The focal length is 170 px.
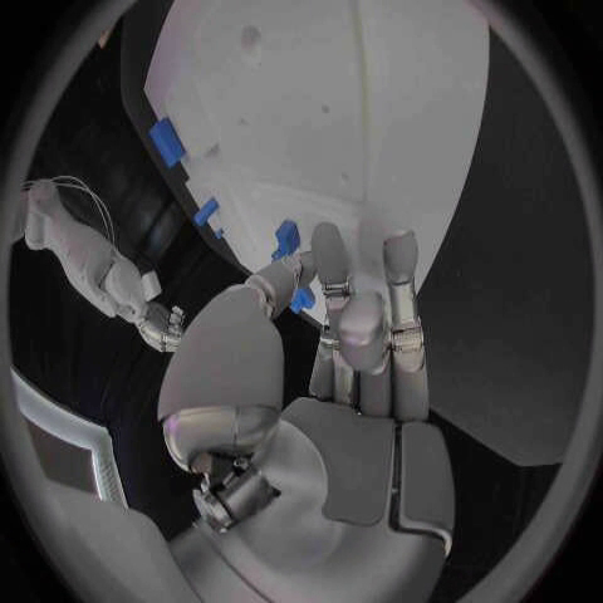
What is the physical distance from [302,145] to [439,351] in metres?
0.198

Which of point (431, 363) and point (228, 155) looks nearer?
point (228, 155)

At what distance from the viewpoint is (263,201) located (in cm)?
15.4

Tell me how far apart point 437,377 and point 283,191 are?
25.6 centimetres

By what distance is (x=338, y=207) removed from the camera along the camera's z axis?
0.108m

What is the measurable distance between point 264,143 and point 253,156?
0.021 m

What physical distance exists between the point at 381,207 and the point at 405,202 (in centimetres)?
1.6

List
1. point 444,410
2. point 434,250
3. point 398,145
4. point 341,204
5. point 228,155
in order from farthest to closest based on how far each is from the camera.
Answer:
point 444,410
point 228,155
point 341,204
point 434,250
point 398,145

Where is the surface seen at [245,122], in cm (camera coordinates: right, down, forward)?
(-4.2, -10.5, 9.1)

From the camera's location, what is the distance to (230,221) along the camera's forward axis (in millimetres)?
238

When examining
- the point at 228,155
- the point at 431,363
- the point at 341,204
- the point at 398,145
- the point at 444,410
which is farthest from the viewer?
the point at 444,410

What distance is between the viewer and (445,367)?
0.153 metres

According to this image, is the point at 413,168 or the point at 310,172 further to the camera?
the point at 310,172

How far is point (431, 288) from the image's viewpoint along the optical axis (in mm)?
107

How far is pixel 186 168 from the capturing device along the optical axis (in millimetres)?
230

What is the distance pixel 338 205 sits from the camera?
0.107m

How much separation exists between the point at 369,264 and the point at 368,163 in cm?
6.4

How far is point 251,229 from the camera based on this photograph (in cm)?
22.8

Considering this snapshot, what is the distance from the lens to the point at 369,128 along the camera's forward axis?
62mm

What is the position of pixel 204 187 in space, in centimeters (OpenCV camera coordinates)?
(-15.2, -14.2, 20.8)

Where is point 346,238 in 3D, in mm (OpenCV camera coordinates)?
(32, -39, 120)

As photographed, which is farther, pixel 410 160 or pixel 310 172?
pixel 310 172

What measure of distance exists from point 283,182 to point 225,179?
0.109 metres
